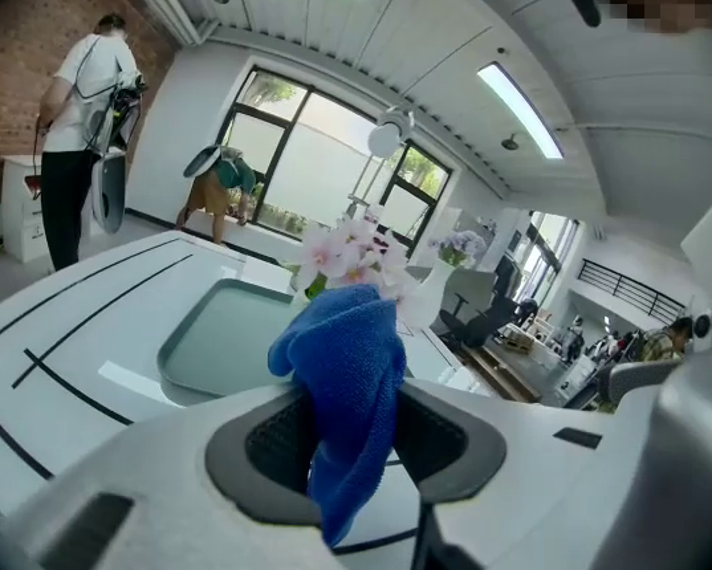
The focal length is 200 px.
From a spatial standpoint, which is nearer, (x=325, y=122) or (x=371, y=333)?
(x=371, y=333)

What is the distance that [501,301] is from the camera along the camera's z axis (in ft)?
8.598

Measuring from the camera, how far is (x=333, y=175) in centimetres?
273.9

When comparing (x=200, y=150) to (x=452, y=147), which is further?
(x=452, y=147)

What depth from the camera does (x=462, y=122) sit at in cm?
210.4

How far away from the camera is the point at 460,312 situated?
249.7 centimetres

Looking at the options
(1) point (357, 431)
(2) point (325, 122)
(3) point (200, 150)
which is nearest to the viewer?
(1) point (357, 431)

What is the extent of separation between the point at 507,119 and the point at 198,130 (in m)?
3.819

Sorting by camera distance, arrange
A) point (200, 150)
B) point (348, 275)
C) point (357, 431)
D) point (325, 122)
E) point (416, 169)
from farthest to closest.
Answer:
point (416, 169)
point (325, 122)
point (200, 150)
point (348, 275)
point (357, 431)

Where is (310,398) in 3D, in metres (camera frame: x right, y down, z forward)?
(-0.019, 0.050, 0.079)

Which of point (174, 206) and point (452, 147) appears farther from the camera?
point (452, 147)

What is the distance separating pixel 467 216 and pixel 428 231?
69.0 cm

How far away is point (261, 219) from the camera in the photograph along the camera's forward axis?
2721 mm

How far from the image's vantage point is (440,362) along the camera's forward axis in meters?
0.434

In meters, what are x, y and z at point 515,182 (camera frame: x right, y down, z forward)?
(2.780, -1.776, 2.718)

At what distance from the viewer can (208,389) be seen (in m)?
0.157

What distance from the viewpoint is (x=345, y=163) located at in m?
2.709

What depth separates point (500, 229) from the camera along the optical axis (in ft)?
10.656

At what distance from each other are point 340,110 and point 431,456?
11.538 feet

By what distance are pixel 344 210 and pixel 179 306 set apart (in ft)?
9.824

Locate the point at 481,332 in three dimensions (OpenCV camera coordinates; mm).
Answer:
(1550, 585, 2209)

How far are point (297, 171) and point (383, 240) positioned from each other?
2.956m

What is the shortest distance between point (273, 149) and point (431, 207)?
2694 millimetres
